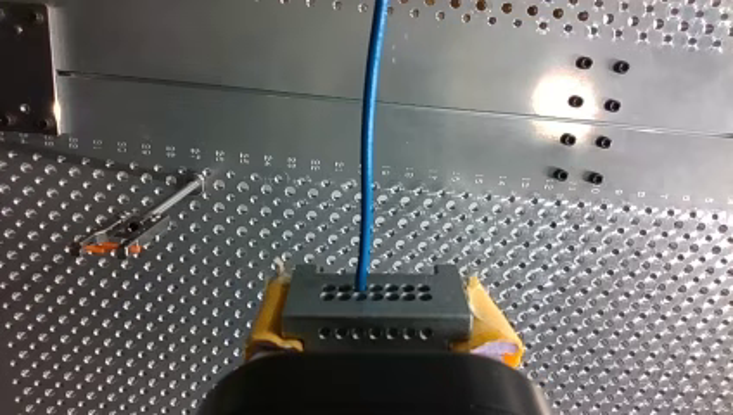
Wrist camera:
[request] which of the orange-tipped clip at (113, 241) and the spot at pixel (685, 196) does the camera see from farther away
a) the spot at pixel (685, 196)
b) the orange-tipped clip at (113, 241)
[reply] a) the spot at pixel (685, 196)
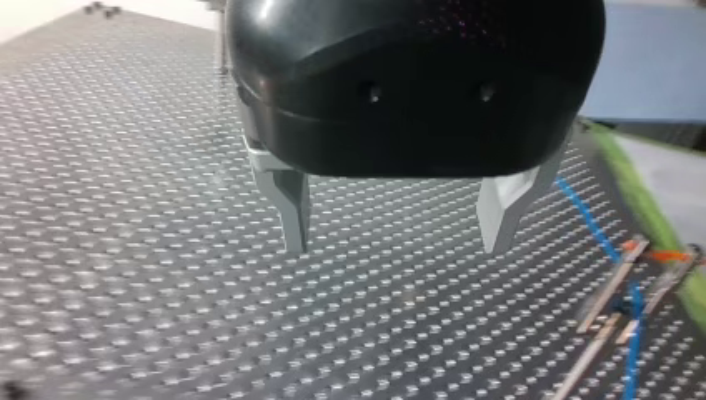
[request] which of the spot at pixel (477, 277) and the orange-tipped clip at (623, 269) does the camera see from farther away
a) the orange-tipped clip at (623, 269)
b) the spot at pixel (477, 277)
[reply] b) the spot at pixel (477, 277)
